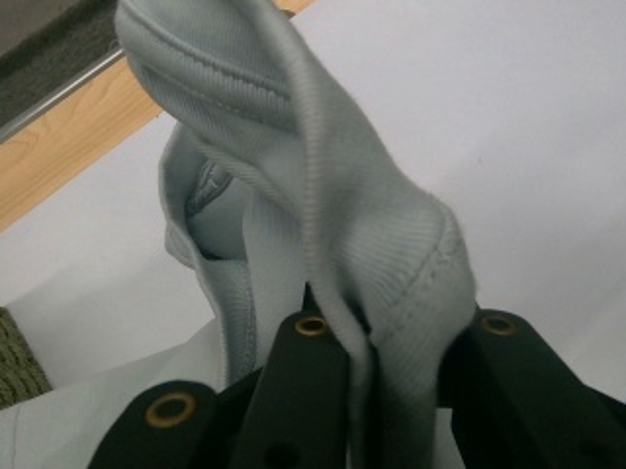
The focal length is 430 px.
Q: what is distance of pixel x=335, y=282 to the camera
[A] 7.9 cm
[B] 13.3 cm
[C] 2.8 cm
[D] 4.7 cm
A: A
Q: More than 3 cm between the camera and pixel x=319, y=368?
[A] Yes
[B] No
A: A
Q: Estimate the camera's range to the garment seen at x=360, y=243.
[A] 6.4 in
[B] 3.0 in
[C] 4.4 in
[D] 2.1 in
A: B
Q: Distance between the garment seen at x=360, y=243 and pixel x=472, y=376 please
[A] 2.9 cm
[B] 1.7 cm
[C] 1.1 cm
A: A
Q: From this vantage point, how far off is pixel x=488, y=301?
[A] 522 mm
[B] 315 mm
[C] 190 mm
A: B
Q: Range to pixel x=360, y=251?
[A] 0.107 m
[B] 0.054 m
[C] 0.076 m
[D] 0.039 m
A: C
